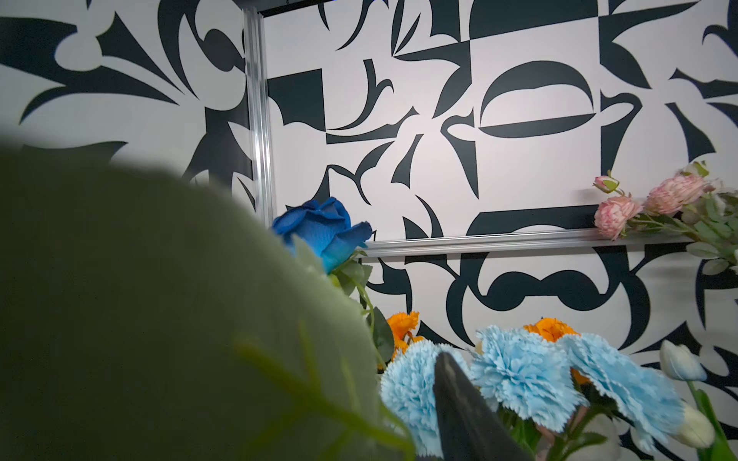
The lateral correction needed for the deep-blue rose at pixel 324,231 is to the left.
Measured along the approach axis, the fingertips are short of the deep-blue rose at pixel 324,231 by 2.9 in.
